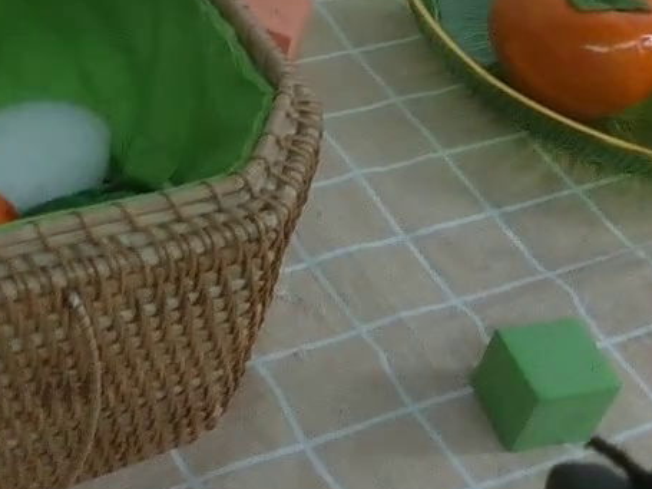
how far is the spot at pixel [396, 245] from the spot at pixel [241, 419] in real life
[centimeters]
About 13.1 centimeters
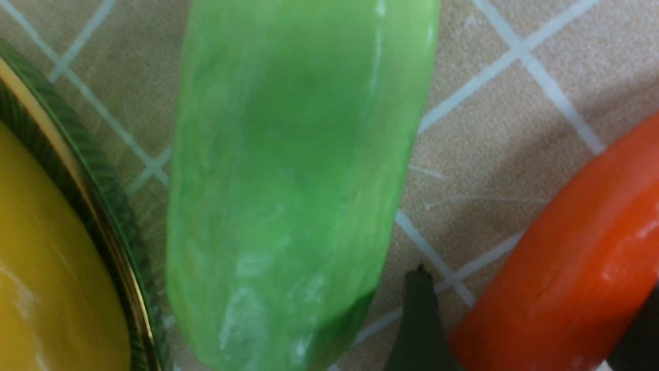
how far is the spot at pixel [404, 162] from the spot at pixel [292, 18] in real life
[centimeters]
About 4.0 centimeters
